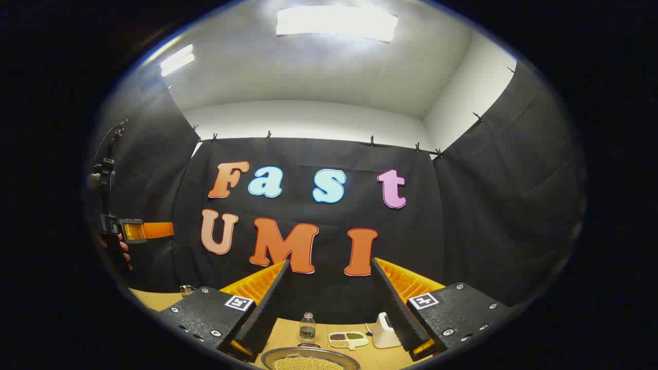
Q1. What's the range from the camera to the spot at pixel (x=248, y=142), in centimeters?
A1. I'd say 107.1 cm.

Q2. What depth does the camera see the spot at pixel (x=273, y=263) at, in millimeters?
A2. It's about 735 mm away.

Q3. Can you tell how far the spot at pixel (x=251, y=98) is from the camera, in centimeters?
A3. About 232.1 cm from the camera.

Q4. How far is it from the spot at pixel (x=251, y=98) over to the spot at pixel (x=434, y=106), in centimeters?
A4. approx 324.3 cm

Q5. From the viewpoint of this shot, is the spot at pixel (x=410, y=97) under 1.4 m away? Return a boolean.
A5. False

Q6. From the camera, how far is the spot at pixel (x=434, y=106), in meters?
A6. Approximately 2.047 m.

